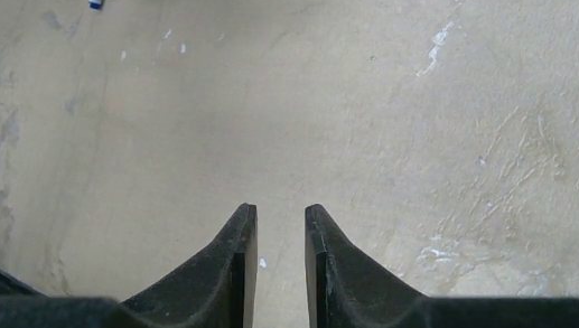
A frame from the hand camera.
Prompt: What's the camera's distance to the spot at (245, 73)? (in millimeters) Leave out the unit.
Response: 314

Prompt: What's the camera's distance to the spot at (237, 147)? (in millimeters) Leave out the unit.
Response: 316

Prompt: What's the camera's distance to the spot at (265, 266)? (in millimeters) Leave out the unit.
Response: 299

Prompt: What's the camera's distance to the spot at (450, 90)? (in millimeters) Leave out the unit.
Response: 237

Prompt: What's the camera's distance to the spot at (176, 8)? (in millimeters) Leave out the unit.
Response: 356

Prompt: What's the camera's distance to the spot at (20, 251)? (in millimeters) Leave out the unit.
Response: 481

